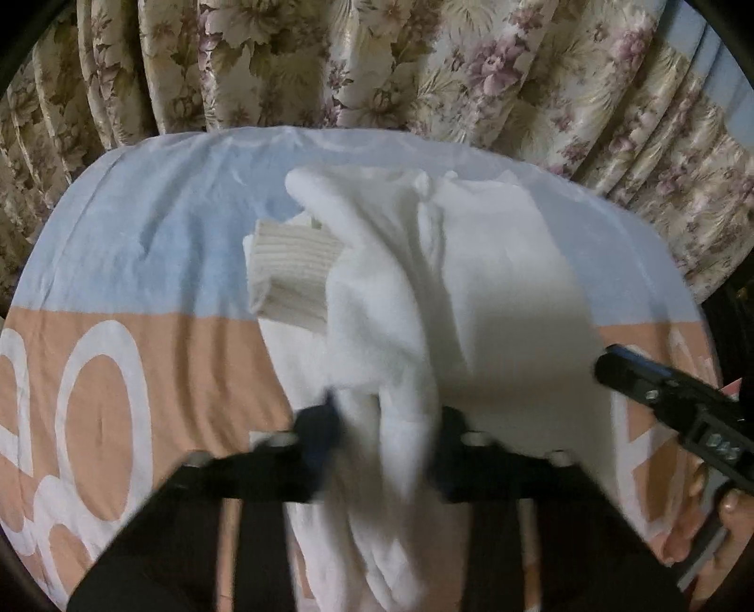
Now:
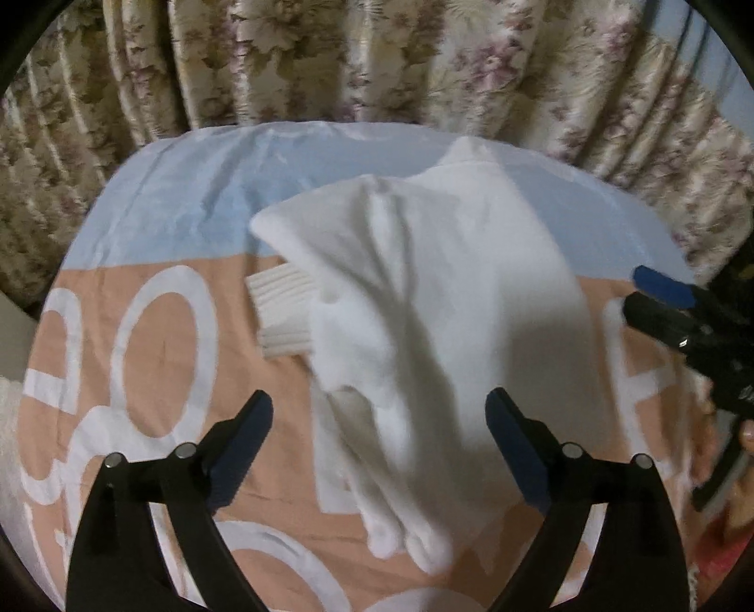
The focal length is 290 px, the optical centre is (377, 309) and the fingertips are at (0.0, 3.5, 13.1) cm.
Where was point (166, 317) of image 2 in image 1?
[101, 385]
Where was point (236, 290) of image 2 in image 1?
[169, 361]
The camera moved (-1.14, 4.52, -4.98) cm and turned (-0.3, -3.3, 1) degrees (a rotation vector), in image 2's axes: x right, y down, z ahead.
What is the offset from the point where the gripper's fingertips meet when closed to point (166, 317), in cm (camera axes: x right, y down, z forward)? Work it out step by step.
Same point in image 1: (101, 385)
Lens distortion: too large to triangulate
Depth by eye ≈ 17.6 cm
Right of the camera ≈ -15.8 cm
Down from the camera ≈ 0.6 cm
Offset = (right, down, depth) - fingertips = (-15.8, 0.6, 17.6) - (0.0, 3.5, 13.1) = (-15.8, -2.9, 4.5) cm
Between the fingers? no
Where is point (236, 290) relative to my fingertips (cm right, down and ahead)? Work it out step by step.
Same point in image 1: (169, 361)
Lens distortion: too large to triangulate
Depth by eye ≈ 19.3 cm
Right of the camera ≈ -10.2 cm
Down from the camera ≈ -1.4 cm
Offset = (right, down, depth) - fingertips = (-10.2, -1.4, 19.3) - (0.0, 3.5, 13.1) = (-10.2, -4.9, 6.2) cm
Between the fingers? no
